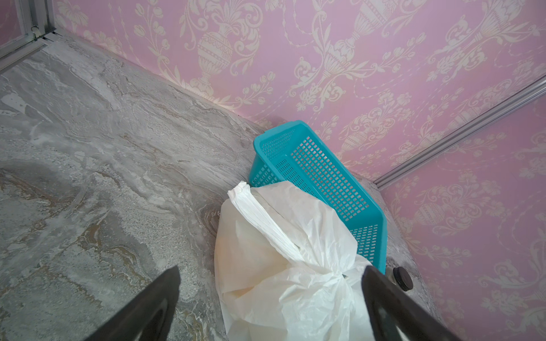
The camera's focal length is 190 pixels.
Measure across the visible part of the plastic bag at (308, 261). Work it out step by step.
Actual size ≈ 22.4 cm
Edges: (214, 261), (368, 261)
Apparent size = 368 − 214 = 154 px
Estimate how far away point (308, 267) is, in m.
0.21
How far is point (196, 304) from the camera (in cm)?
26.6
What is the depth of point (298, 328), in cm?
19.2
